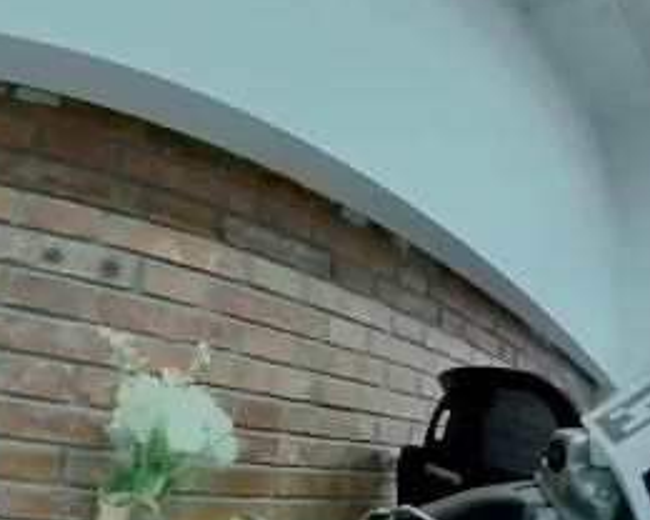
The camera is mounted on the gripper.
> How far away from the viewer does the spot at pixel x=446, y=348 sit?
approx. 98 centimetres
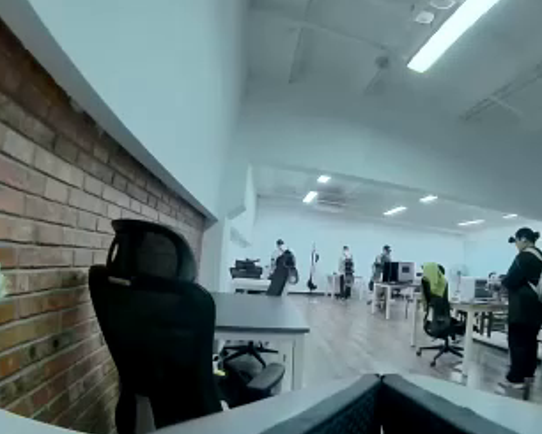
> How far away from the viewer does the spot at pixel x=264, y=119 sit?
approx. 299 centimetres
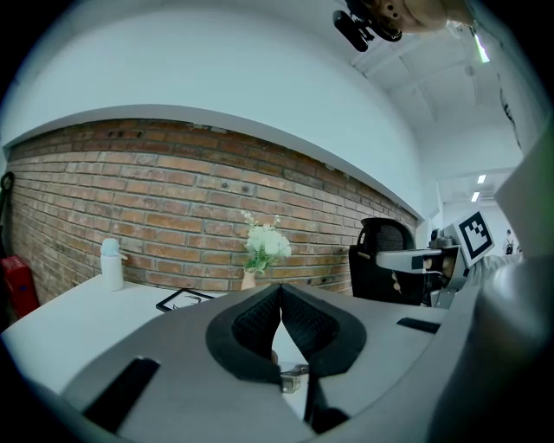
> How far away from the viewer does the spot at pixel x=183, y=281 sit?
approx. 42 centimetres
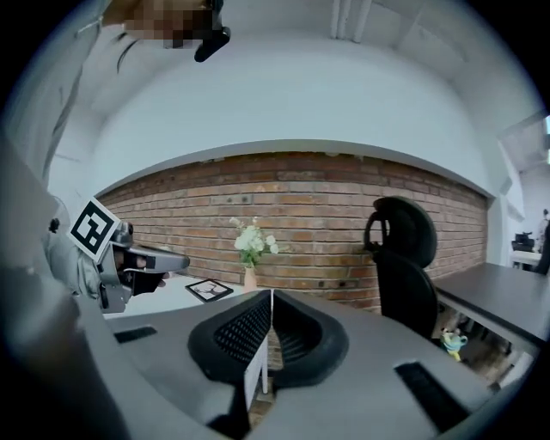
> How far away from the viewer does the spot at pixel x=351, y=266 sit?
approx. 56 centimetres
